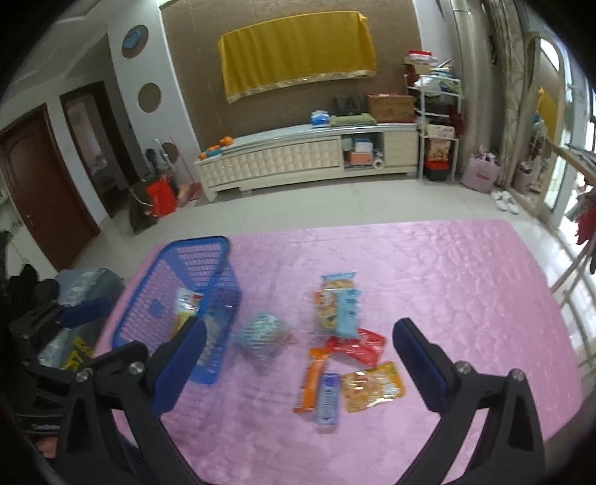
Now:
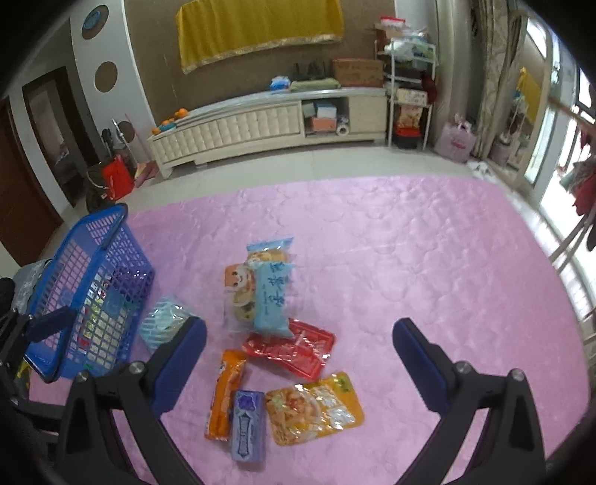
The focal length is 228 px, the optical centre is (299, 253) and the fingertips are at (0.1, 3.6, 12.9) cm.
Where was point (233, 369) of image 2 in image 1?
[321, 360]
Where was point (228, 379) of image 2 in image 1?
[317, 367]
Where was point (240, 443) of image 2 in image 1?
[324, 410]
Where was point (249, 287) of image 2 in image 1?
[333, 305]
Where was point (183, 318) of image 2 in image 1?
[282, 326]
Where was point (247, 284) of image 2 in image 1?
[331, 303]
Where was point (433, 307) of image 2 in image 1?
[451, 320]
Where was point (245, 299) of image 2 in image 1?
[330, 313]
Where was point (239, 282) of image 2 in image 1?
[326, 302]
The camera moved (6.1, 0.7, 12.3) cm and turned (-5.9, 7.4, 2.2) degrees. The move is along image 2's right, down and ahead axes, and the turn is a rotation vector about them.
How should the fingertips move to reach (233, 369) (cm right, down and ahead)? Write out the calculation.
Match in image 1: (321, 360)
Lens distortion: too large to triangulate
Depth ≈ 20.4 cm
Right of the camera ≈ -6.7 cm
Down from the camera ≈ 11.7 cm
From the fingertips = (right, down, depth) − fingertips = (-6.7, 11.7, 20.4) − (0.1, 3.6, 12.9) = (-6.8, 8.1, 7.5) cm
Would closing now pinch that exact spot? no
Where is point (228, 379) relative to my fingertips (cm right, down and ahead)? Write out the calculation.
Match in image 1: (317, 367)
Lens distortion: too large to triangulate
Depth ≈ 19.6 cm
Right of the camera ≈ -7.1 cm
Down from the camera ≈ 12.5 cm
From the fingertips = (right, down, depth) − fingertips = (-7.1, 12.5, 19.6) − (0.1, 3.6, 12.9) = (-7.2, 8.9, 6.7) cm
Would closing now pinch that exact spot? no
